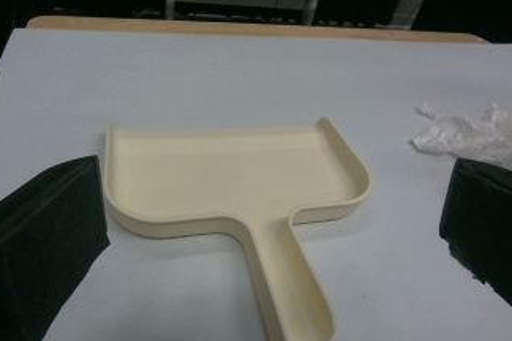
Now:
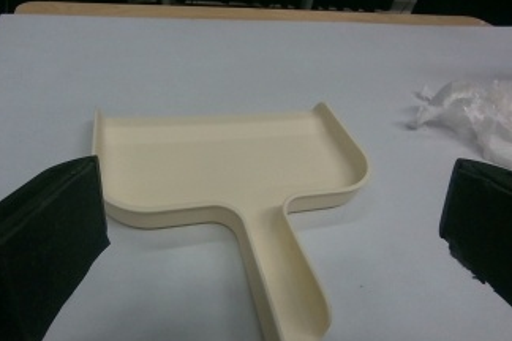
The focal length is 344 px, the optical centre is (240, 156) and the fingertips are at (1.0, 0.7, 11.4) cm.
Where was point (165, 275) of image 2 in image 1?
[173, 283]
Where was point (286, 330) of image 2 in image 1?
[292, 336]
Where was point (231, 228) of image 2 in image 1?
[238, 238]
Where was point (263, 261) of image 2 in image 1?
[269, 269]
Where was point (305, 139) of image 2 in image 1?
[309, 153]
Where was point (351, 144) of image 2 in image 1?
[353, 158]
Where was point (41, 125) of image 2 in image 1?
[55, 137]
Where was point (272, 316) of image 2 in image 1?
[279, 323]
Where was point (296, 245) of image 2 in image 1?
[301, 255]
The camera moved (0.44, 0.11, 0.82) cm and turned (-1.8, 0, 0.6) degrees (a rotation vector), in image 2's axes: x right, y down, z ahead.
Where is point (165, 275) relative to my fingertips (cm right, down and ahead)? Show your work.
In image 1: (173, 283)
Lens distortion: small, but the shift is too small to rely on once the turn is undone
Estimated depth ≈ 16.8 cm
Right of the camera = (x - centre x) * depth / focal length = (165 - 240) * 16.8 / 344 = -3.7 cm
Down from the camera = (y - centre y) * depth / focal length = (275 - 156) * 16.8 / 344 = 5.8 cm
From the fingertips = (right, down, depth) - fingertips = (-3.7, 5.8, 16.8) - (1.0, 0.7, 11.4) = (-4.7, 5.1, 5.4) cm
Between the fingers? no
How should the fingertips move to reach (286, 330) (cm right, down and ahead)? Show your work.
In image 1: (292, 336)
Lens distortion: small
Without the rotation = (292, 336) rotated by (1.8, 0, -0.6) degrees = (293, 322)
Parallax in y = 322 - 330 = -8 px, too small to triangulate
Estimated depth ≈ 15.6 cm
Right of the camera = (x - centre x) * depth / focal length = (286 - 240) * 15.6 / 344 = 2.1 cm
Down from the camera = (y - centre y) * depth / focal length = (330 - 156) * 15.6 / 344 = 7.9 cm
From the fingertips = (right, down, depth) - fingertips = (2.1, 7.9, 15.6) - (1.0, 0.7, 11.4) = (1.1, 7.2, 4.2) cm
Between the fingers? no
